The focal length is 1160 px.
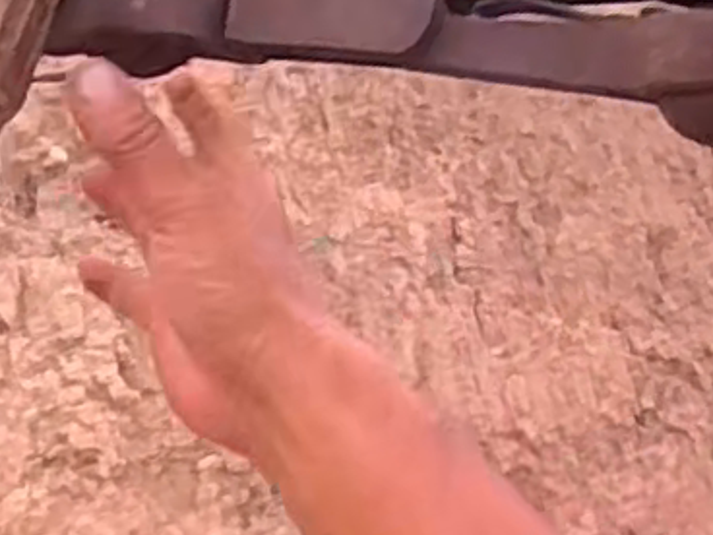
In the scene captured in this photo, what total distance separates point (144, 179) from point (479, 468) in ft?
0.478

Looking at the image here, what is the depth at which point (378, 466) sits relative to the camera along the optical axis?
36.0 cm

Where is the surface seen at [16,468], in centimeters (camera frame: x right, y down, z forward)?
(-75.4, 44.7, 270.3)

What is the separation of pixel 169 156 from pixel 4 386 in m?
2.506

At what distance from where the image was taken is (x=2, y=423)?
8.923 ft

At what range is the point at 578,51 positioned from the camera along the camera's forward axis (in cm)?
32.9

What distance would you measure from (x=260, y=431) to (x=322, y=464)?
29 mm

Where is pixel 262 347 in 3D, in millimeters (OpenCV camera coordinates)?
(-30, 26, 382)

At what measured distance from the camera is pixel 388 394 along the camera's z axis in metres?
0.365

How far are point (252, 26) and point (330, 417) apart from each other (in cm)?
13.3

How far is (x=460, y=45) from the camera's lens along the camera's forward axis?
354 mm

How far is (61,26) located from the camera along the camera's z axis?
1.388 ft

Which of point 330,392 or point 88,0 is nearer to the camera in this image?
point 330,392

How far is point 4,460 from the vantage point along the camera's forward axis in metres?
2.692

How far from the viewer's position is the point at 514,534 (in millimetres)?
344

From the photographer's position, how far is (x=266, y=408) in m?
0.383

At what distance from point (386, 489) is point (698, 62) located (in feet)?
0.518

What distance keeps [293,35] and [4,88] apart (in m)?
0.098

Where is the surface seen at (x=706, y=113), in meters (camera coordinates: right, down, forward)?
(0.093, -0.041, 0.301)
